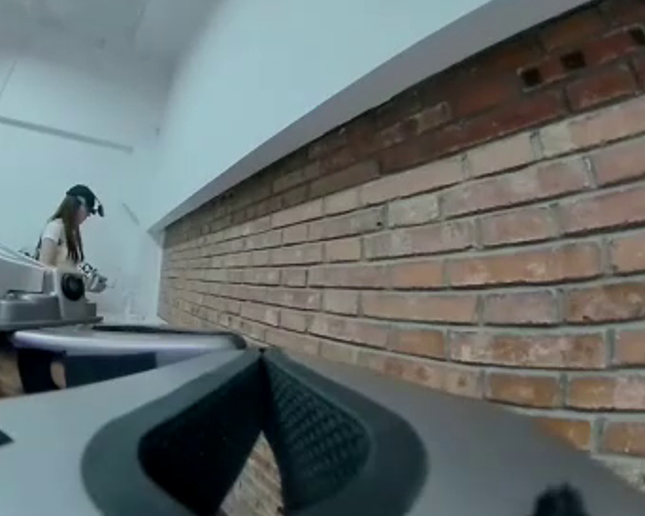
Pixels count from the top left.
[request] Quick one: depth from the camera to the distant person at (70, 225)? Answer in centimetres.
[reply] Its depth is about 130.0 cm.
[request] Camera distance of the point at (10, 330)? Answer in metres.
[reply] Roughly 0.085 m from the viewpoint.
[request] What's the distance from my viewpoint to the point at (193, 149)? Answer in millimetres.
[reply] 1203 mm, roughly.
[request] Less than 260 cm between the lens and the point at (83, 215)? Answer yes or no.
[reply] yes
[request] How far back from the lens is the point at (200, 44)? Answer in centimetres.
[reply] Estimated at 147.3 cm.
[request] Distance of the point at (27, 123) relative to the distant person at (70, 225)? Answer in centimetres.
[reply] Roughly 115.0 cm.
